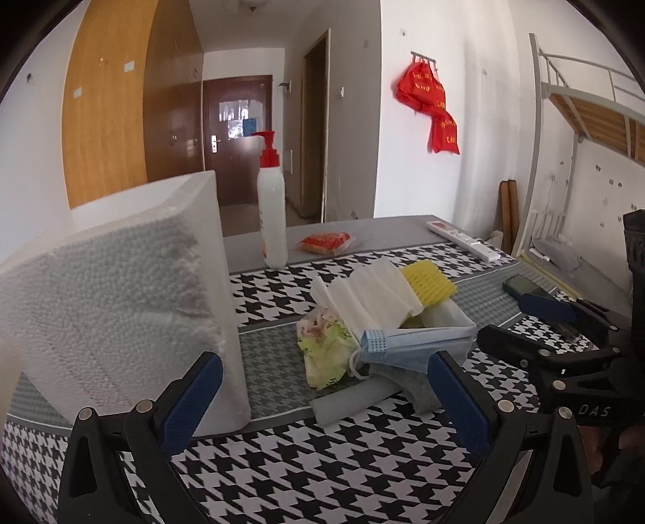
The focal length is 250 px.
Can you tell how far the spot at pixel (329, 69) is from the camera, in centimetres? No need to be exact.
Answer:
About 148 cm
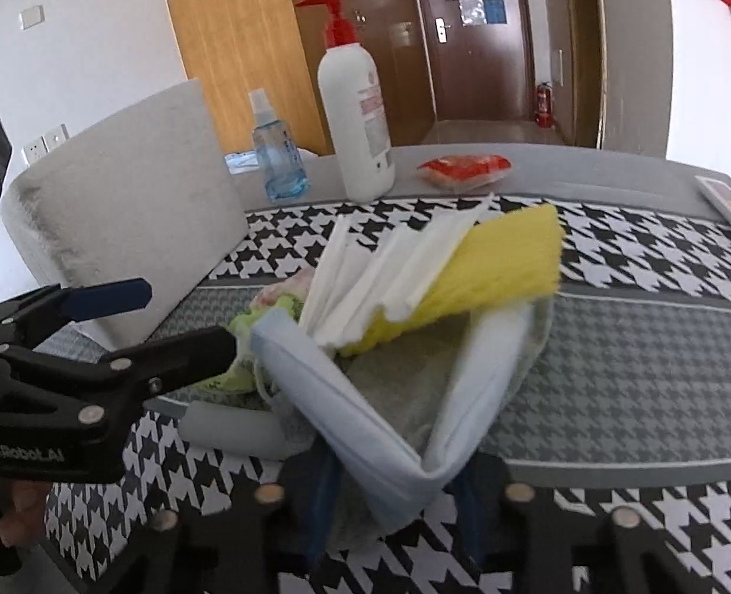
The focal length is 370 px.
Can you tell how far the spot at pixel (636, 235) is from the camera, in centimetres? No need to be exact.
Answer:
About 22 cm
